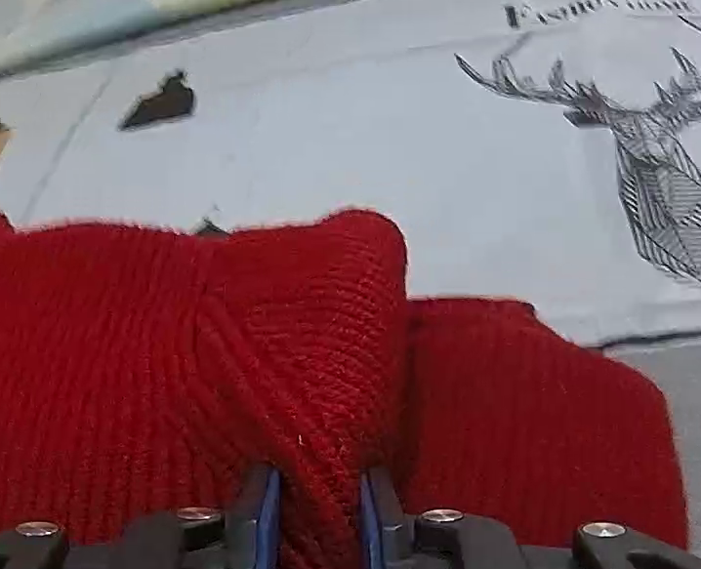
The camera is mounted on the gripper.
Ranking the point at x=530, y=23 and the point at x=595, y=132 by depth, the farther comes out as the point at x=530, y=23.
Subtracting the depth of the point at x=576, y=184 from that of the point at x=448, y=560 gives -9 inches.
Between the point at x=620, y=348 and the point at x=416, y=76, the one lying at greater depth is the point at x=416, y=76.
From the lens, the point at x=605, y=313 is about 11 inches away.
